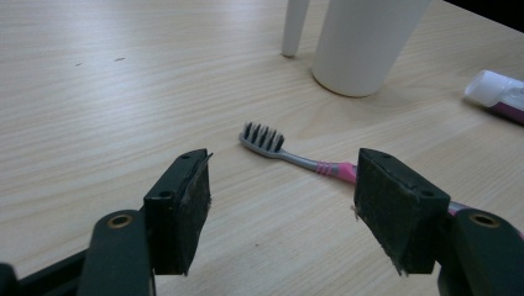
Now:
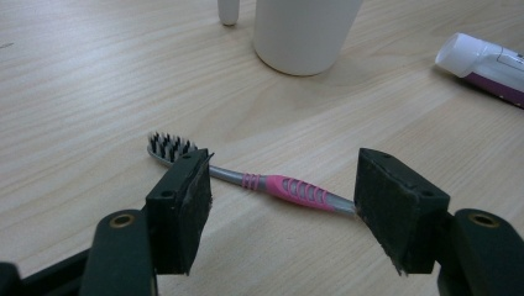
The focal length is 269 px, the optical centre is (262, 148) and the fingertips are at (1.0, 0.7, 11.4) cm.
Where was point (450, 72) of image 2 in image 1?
[479, 102]
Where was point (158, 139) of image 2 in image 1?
[251, 127]
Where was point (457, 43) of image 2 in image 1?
[484, 78]
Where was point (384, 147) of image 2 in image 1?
[428, 155]
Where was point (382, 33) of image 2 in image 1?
[416, 71]
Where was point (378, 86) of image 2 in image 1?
[418, 110]
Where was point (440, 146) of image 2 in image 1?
[477, 158]
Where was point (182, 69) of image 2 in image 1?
[255, 85]
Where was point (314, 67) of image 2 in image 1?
[365, 89]
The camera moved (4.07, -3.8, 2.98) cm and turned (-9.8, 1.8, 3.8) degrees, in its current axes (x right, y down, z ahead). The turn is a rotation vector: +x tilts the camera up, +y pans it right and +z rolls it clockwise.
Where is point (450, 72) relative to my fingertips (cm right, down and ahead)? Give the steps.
Match in image 1: (479, 102)
Lens distortion: small
Without the rotation = (479, 102) rotated by (9.8, -1.8, -3.8) degrees = (471, 40)
Disparity in y = 40 − 72 = -32 px
Pixels from centre = 40 − 148 = -108 px
Depth = (focal length × move down − pixels from centre × move ahead) / disparity = (269 × (-3.8) − (-108) × 2.98) / (-32) = (-1022.2 − (-321.84)) / (-32) = -700.36 / (-32) = 21.9 cm
Right of the camera ≈ 15.5 cm
Down from the camera ≈ -6.3 cm
Offset = (right, down, depth) − fingertips = (15.5, -6.3, 21.9) − (1.0, 0.7, 11.4) = (14.5, -7.0, 10.5) cm
Between the fingers? no
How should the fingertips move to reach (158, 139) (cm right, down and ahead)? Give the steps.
Match in image 1: (251, 127)
Lens distortion: small
Without the rotation = (251, 127) rotated by (9.8, -1.8, -3.8) degrees = (239, 81)
Disparity in x = 239 − 158 = 81 px
Pixels from centre = 239 − 262 = -23 px
Depth = (focal length × move right − pixels from centre × move ahead) / disparity = (269 × 4.07 − (-23) × 2.98) / 81 = (1094.83 − (-68.54)) / 81 = 1163.37 / 81 = 14.4 cm
Right of the camera = (x − centre x) × depth / focal length = (158 − 262) × 14.4 / 269 = -5.6 cm
Down from the camera = (y − centre y) × depth / focal length = (139 − 148) × 14.4 / 269 = -0.5 cm
Offset = (right, down, depth) − fingertips = (-5.6, -0.5, 14.4) − (1.0, 0.7, 11.4) = (-6.6, -1.2, 3.0) cm
Between the fingers? no
